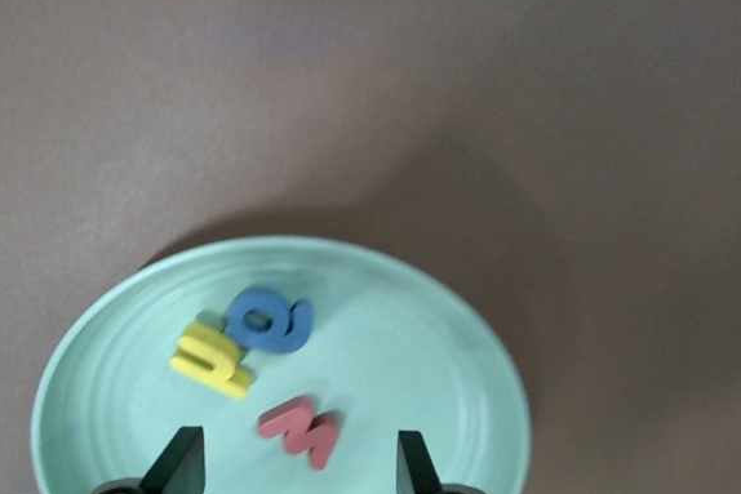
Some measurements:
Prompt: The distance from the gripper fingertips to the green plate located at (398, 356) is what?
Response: ~65 mm

